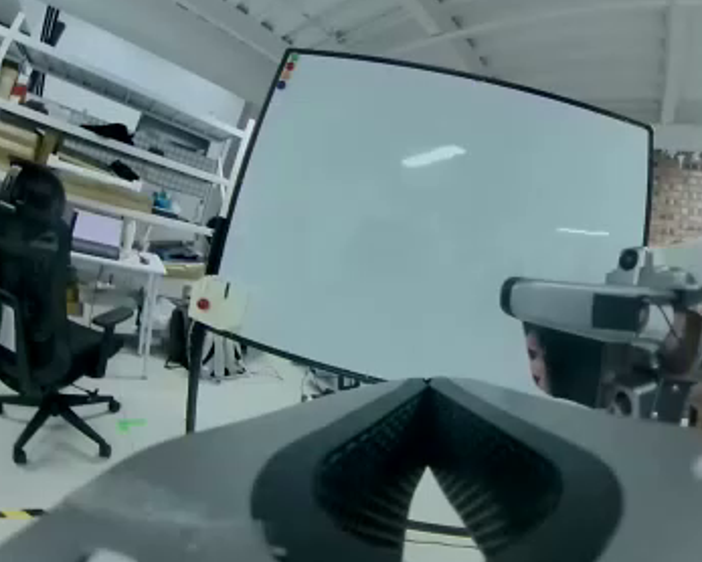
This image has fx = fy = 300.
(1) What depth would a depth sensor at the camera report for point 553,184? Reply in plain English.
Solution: It's 0.639 metres away.
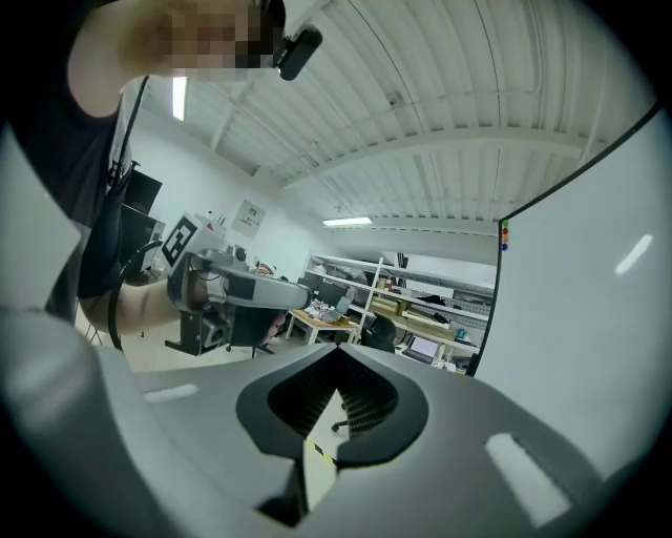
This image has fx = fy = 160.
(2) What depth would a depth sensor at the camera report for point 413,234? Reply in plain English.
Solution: It's 3.014 metres away.
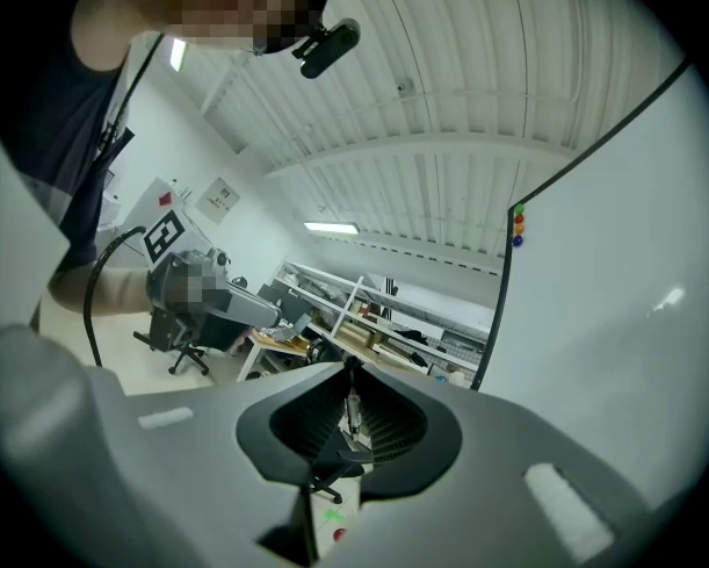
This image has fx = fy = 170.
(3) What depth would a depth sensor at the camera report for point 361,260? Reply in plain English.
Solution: It's 3.407 metres away.
